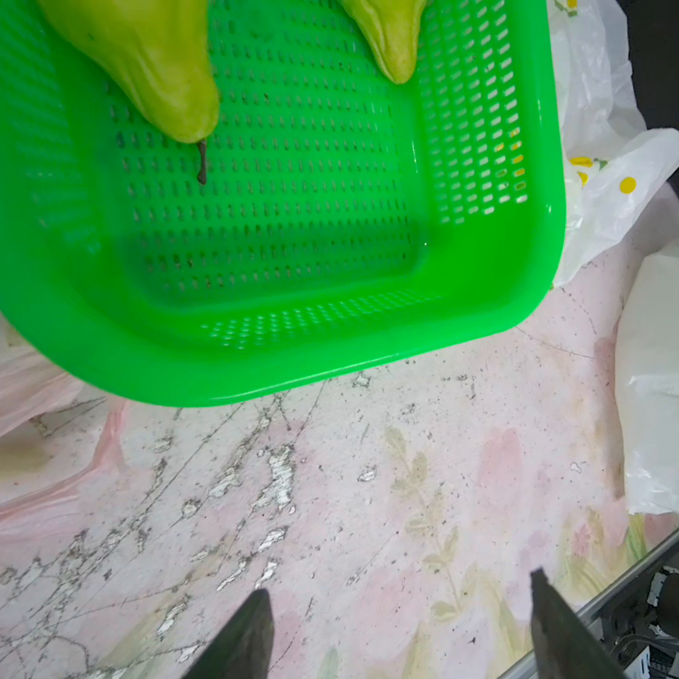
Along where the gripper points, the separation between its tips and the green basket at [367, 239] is 0.234 meters.
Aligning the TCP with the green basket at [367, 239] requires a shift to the left.
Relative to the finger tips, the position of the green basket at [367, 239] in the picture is higher.
